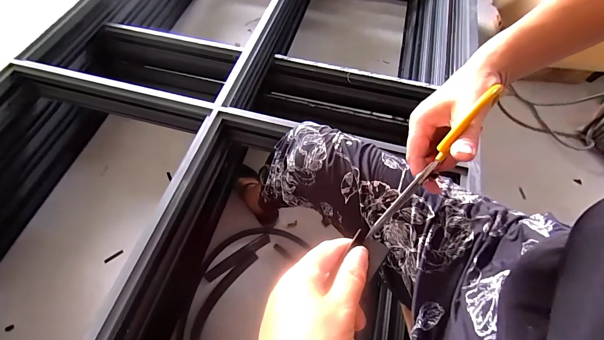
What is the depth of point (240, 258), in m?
0.905
